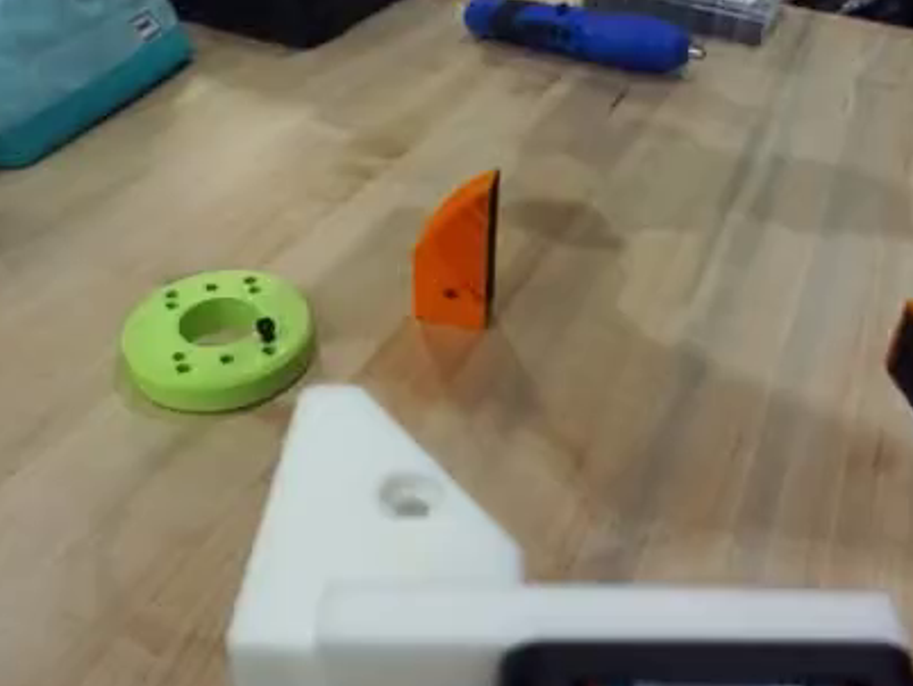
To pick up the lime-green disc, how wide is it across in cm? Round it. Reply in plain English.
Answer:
About 9 cm, judging by the image.
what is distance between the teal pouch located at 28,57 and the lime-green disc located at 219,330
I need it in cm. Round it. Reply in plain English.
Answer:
It comes to 27 cm.
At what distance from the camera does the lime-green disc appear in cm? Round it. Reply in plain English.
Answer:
Its depth is about 42 cm.
